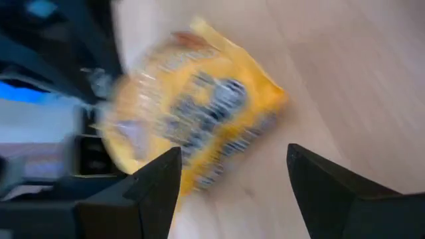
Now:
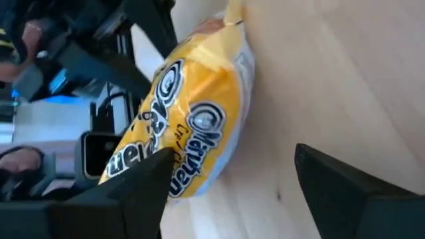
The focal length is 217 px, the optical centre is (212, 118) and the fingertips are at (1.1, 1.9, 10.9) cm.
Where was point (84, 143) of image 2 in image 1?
[78, 145]
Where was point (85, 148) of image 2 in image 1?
[79, 149]
